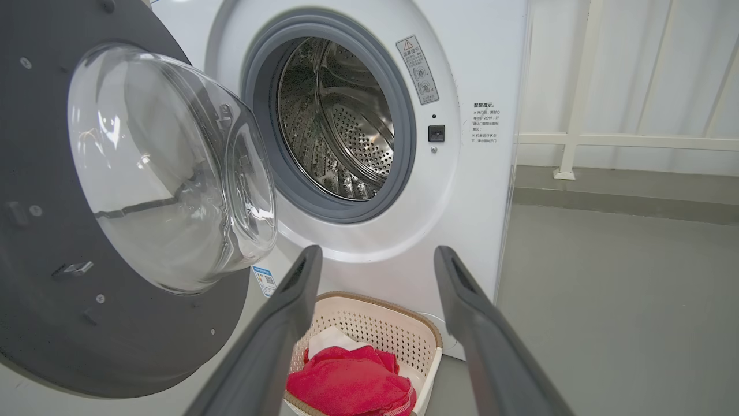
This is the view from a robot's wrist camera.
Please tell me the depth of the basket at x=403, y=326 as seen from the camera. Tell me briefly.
Depth: 549 mm.
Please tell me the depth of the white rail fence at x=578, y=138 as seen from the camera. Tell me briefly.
Depth: 1041 mm.
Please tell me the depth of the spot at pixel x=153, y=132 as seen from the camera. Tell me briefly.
Depth: 262 mm.
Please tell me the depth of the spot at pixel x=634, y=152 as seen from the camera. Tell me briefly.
Depth: 1081 mm.
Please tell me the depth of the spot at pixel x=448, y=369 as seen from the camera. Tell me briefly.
Depth: 570 mm.
